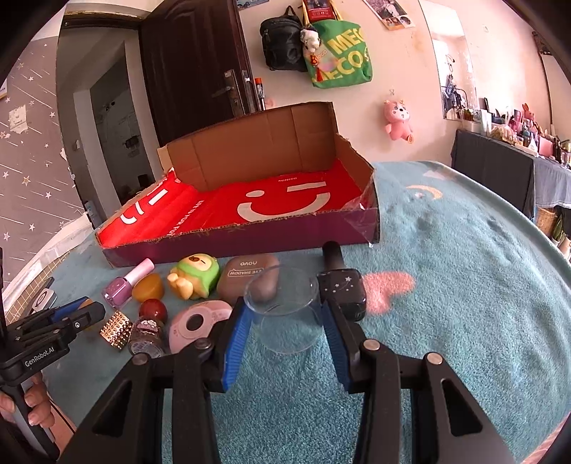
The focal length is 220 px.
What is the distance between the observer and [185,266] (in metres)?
0.167

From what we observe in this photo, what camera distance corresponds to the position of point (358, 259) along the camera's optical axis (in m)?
0.183

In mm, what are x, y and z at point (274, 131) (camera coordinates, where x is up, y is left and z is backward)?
(219, 21, -369)

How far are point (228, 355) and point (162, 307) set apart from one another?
0.388 ft

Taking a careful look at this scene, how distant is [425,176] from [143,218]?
51.0cm

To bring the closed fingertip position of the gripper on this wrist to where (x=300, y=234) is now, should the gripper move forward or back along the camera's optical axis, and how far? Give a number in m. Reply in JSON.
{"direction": "forward", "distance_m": 0.063}

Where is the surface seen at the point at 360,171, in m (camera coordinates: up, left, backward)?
(0.079, -0.076, -0.206)

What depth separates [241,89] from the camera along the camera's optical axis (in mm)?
751

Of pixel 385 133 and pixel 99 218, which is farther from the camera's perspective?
pixel 99 218

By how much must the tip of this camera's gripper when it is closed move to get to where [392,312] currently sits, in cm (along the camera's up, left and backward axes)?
(-0.7, -7.0, -0.1)

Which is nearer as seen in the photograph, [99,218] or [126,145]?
[99,218]

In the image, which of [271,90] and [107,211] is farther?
[107,211]

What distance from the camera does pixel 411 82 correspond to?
0.802 meters

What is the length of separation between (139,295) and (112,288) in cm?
5.2

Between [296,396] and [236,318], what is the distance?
0.184 feet

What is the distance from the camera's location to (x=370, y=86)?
878 millimetres

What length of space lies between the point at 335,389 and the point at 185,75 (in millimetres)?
1321

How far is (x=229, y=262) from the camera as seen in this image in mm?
184

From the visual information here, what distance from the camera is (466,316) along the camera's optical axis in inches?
4.21

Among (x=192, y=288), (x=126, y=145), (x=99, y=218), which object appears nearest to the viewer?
(x=192, y=288)

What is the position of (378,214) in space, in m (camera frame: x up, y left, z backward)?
(0.028, -0.078, -0.173)

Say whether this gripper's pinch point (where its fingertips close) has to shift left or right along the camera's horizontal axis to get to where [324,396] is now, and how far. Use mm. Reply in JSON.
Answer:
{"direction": "right", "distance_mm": 19}

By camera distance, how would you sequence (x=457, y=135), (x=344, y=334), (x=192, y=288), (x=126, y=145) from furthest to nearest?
(x=126, y=145), (x=457, y=135), (x=192, y=288), (x=344, y=334)

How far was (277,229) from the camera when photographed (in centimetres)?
18.8

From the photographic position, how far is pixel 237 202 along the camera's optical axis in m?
0.342

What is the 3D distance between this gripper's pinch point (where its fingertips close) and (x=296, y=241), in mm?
83

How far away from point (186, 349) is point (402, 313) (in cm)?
12.9
